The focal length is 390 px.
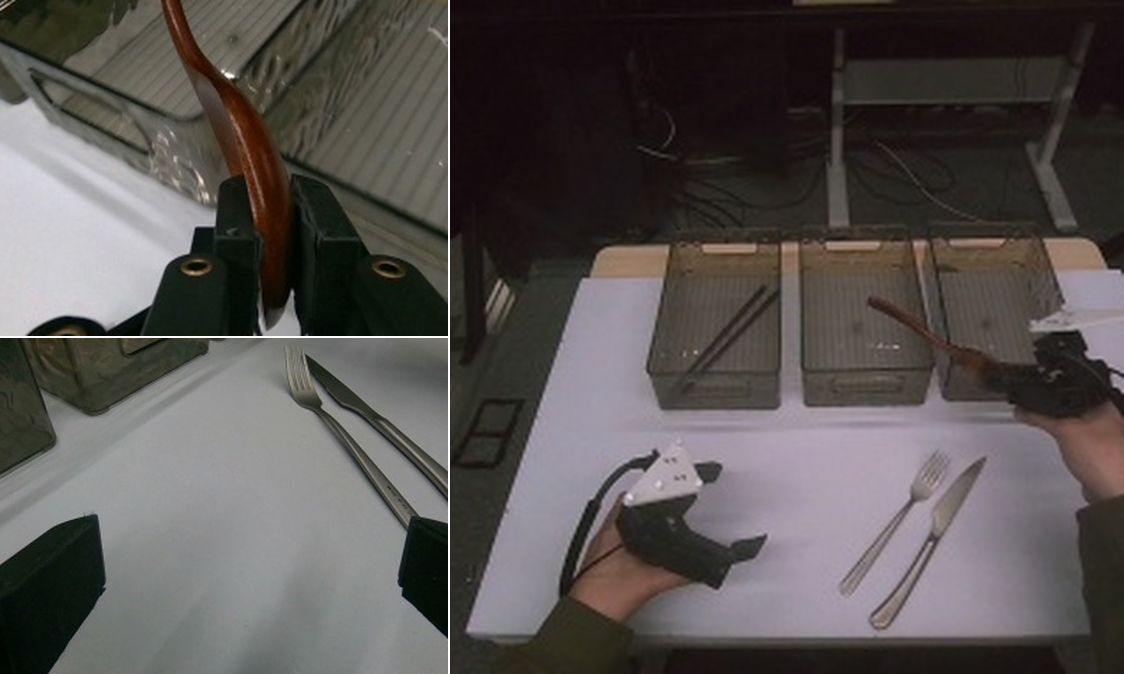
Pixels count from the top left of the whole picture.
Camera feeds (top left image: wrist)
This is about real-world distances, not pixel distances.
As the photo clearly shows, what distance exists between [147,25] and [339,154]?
0.192 meters

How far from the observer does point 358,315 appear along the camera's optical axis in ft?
0.221

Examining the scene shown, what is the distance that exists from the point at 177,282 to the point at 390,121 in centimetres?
20.7

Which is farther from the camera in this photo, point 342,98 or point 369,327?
point 342,98

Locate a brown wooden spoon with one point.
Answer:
(238,131)

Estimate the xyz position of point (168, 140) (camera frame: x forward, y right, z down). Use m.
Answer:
(0.175, -0.025, -0.012)

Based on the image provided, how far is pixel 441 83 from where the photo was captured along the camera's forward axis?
246 millimetres

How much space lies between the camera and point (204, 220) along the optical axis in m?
0.211

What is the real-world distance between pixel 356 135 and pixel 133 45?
184 millimetres

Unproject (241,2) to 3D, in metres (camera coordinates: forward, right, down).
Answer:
(0.318, 0.015, -0.136)

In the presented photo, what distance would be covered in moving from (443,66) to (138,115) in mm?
207

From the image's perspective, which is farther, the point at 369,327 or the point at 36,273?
the point at 36,273

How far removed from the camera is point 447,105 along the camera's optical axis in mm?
236

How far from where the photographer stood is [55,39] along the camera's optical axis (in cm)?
27.5

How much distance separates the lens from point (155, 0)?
0.331 metres

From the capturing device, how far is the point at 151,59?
0.958ft

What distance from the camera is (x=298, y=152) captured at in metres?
0.221

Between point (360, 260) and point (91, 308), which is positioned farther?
point (91, 308)
